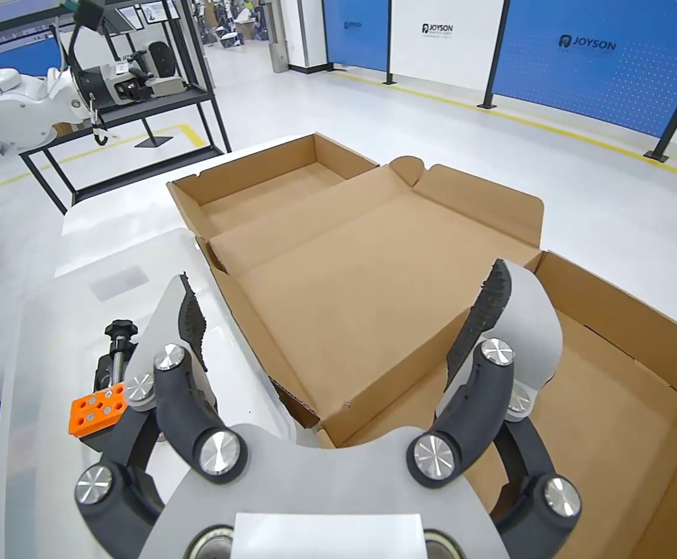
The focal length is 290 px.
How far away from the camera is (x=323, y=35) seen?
4048 millimetres

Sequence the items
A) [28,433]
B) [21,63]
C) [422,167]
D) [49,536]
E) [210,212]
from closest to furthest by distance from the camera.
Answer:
[49,536], [28,433], [422,167], [210,212], [21,63]

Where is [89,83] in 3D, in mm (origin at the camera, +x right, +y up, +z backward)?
(-367, 285, -393)

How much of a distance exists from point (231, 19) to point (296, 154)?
18.607 feet

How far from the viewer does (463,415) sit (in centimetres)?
7.0

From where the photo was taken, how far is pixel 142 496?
67 millimetres

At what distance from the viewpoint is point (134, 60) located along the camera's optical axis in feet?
1.387

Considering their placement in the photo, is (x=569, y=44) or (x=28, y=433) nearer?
(x=28, y=433)

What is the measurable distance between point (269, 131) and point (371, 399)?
115.62 inches

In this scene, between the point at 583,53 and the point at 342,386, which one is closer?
the point at 342,386

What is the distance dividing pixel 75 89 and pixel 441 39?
353.1cm

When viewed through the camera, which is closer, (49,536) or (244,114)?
(49,536)

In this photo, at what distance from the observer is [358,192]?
1.473 ft

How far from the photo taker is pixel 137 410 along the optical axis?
0.079 meters

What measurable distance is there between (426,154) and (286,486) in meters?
2.382

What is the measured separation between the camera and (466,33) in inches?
100.73

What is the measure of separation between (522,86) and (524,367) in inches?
131.10

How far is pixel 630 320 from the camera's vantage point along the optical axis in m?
0.287

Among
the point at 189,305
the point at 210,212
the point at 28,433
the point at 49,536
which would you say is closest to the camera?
the point at 189,305

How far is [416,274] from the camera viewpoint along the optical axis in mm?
330

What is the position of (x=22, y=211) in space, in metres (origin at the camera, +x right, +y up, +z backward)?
(-2.451, 0.515, -2.138)

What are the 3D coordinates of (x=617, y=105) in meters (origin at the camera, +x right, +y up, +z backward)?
(2.112, 1.306, -1.983)

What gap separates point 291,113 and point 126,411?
345.2cm
